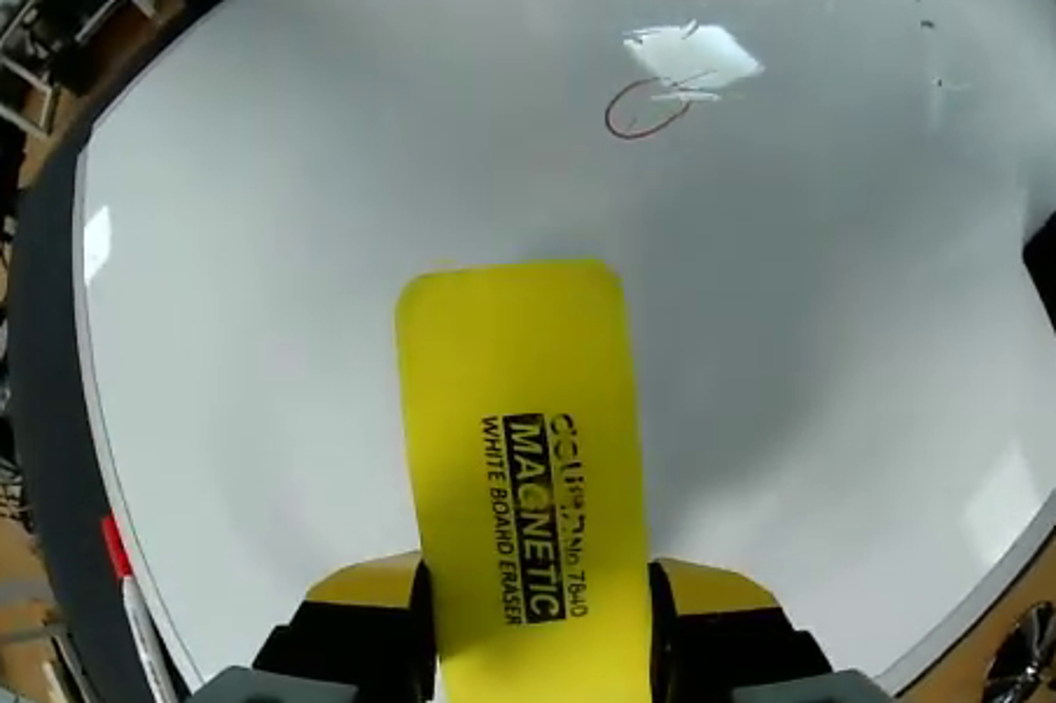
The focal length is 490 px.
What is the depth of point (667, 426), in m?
0.166
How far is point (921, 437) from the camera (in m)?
0.151
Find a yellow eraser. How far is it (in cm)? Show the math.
Pixel: (517, 363)
Edge pixels: (416, 509), (640, 488)
Span in pixels = sqrt((640 - 416)^2 + (509 - 488)^2) = 225 px
Actual span ≈ 4.5 cm
Depth = focal length * actual span / span in pixels = 490 * 4.5 / 225 = 9.8 cm
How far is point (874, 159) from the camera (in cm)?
17.2
